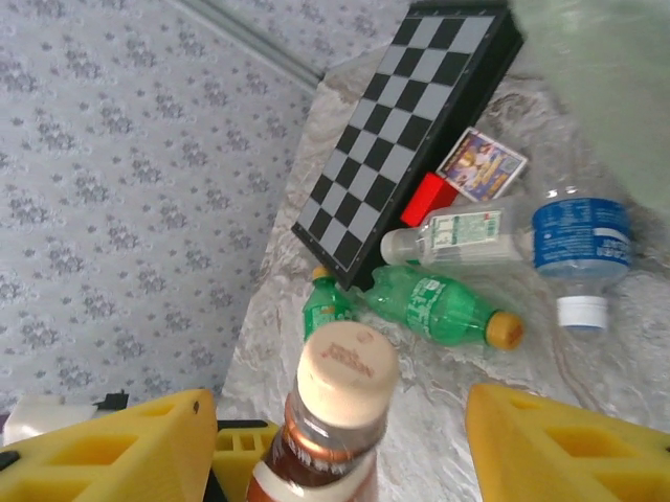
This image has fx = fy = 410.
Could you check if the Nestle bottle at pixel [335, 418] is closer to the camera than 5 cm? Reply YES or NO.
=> NO
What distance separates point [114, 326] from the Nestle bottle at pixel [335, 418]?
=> around 65.9 cm
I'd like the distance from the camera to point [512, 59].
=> around 44.1 cm
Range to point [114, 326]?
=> around 66.9 cm
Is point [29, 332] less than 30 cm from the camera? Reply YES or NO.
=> NO
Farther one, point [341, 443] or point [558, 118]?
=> point [558, 118]
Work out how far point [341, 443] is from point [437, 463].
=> around 30.1 cm
